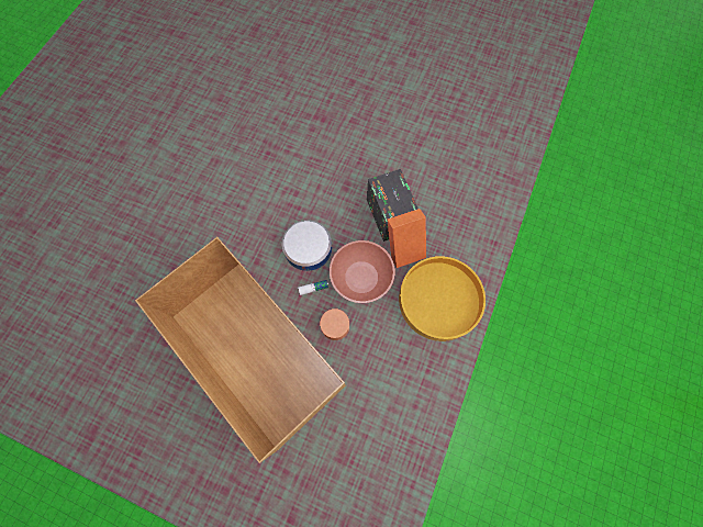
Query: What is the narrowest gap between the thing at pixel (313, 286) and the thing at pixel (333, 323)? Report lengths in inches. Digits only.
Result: 1.7
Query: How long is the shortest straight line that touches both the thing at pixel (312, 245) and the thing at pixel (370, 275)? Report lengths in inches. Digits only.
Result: 0.6
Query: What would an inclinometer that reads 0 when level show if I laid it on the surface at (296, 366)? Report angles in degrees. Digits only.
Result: 0
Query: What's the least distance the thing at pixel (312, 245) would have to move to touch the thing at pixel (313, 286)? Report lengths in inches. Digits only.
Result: 1.0
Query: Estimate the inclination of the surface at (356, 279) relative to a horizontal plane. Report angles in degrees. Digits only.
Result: 0
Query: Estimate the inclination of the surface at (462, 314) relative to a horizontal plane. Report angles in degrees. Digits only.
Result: 0
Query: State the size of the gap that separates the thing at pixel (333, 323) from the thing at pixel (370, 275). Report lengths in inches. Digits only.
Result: 0.8
